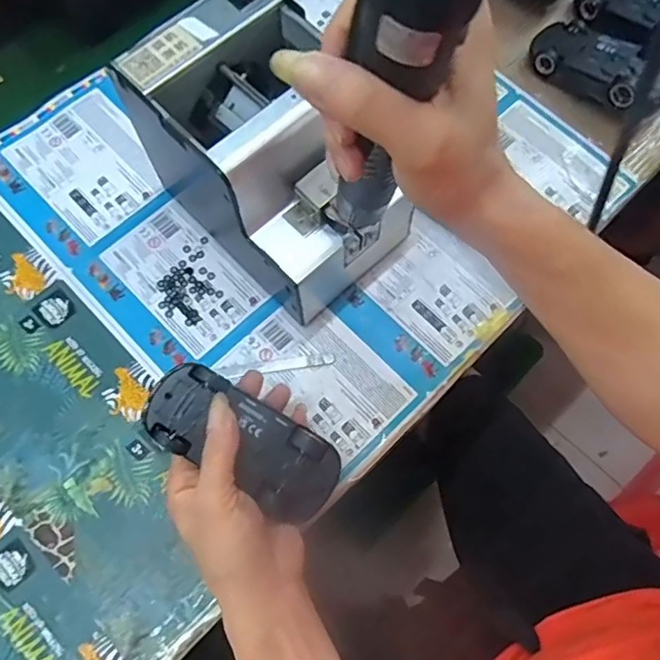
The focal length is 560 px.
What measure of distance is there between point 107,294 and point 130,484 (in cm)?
16.4

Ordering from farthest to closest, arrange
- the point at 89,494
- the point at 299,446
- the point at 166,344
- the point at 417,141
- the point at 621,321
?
the point at 166,344
the point at 89,494
the point at 299,446
the point at 621,321
the point at 417,141

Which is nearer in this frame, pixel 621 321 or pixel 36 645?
pixel 621 321

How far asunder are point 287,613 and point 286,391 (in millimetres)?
146

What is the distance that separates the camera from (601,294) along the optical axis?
0.298 m

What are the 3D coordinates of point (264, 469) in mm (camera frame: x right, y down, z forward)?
(-43, 93, 365)

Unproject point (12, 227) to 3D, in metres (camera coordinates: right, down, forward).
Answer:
(-0.282, -0.090, 0.509)

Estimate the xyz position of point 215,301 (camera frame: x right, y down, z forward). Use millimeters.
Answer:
(-97, -23, 477)

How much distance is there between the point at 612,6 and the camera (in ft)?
1.874

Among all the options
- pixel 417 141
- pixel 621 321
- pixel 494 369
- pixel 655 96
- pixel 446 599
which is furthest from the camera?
pixel 494 369

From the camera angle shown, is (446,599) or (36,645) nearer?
(36,645)

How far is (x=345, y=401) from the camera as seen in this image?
443mm

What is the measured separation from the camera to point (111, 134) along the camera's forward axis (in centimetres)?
54.3

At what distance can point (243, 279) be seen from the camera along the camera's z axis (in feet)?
1.588

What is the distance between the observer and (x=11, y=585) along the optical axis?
0.396 metres

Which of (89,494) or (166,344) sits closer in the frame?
(89,494)

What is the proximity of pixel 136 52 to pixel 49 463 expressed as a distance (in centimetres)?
30.1

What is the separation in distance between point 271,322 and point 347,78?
0.888 ft

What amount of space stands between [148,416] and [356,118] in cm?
23.3

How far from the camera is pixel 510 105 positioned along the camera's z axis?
55.6 centimetres

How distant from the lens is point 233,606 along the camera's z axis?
1.084ft

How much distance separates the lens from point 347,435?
433 millimetres
